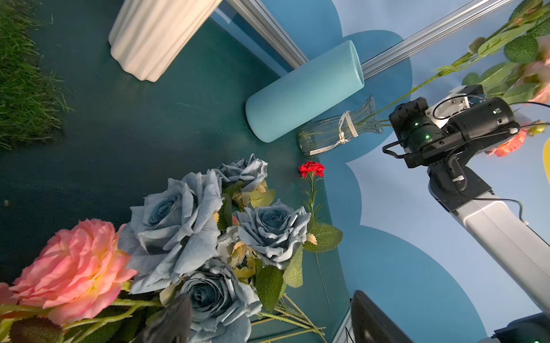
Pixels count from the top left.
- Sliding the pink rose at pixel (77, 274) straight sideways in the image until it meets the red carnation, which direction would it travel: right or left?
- right
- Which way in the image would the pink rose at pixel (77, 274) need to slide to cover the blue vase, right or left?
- right
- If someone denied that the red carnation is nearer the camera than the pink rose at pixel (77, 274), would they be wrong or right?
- right
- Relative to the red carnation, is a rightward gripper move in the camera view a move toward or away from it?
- toward
